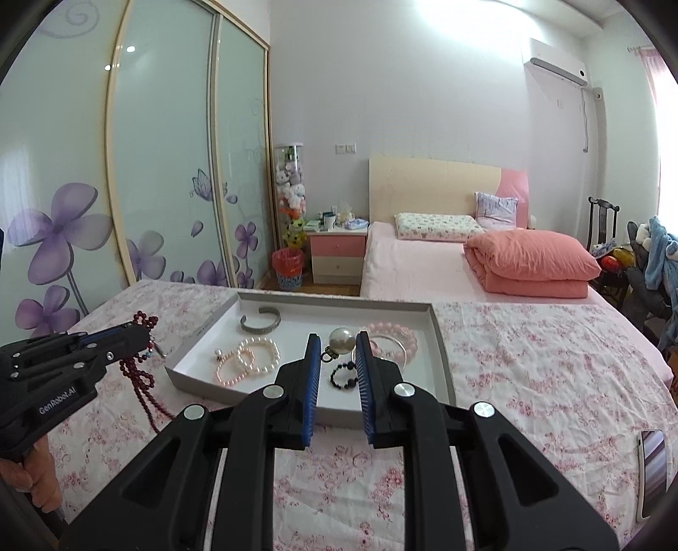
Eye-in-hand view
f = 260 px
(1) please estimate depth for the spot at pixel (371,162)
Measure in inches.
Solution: Seen from the camera, the spot at pixel (371,162) lies at a depth of 80.0 in.
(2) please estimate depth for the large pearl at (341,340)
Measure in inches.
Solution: Seen from the camera, the large pearl at (341,340) lies at a depth of 4.9 in.
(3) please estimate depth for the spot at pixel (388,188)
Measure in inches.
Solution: Seen from the camera, the spot at pixel (388,188) lies at a depth of 81.8 in.
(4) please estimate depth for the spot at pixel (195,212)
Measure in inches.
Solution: Seen from the camera, the spot at pixel (195,212) lies at a depth of 51.7 in.
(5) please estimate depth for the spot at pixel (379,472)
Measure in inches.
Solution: Seen from the camera, the spot at pixel (379,472) lies at a depth of 7.1 in.
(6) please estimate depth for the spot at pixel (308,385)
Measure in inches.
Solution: Seen from the camera, the spot at pixel (308,385) lies at a depth of 3.3 in.
